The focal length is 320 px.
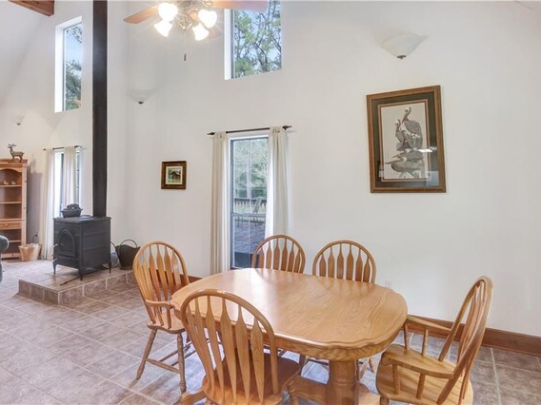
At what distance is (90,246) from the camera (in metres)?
4.39

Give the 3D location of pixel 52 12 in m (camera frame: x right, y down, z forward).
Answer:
(-4.26, -3.72, 6.17)

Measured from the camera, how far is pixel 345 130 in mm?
3518

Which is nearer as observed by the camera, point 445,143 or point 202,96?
point 445,143

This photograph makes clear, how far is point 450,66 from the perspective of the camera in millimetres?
3048

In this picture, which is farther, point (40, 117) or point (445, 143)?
point (40, 117)

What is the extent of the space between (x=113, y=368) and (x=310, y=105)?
323cm

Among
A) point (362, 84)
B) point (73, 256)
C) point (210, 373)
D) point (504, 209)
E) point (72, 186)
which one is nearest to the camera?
point (210, 373)

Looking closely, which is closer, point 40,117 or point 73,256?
point 73,256

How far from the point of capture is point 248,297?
2.02 metres

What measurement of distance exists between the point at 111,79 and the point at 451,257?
17.8 feet

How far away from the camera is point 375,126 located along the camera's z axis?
3343mm

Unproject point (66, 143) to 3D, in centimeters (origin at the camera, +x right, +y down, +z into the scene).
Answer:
(-383, -112, 591)

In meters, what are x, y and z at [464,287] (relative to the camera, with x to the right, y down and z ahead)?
(1.86, 0.82, 3.04)

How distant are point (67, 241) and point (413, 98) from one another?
4672 mm

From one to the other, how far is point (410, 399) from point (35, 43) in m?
8.53

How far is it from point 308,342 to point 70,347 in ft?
8.19

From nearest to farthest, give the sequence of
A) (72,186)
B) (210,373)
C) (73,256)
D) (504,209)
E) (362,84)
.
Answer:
(210,373), (504,209), (362,84), (73,256), (72,186)

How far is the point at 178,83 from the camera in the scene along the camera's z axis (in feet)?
15.5

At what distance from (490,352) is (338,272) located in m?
1.57

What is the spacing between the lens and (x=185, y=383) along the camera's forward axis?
2207 mm

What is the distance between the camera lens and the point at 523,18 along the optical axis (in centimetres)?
278

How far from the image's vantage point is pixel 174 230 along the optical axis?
480cm
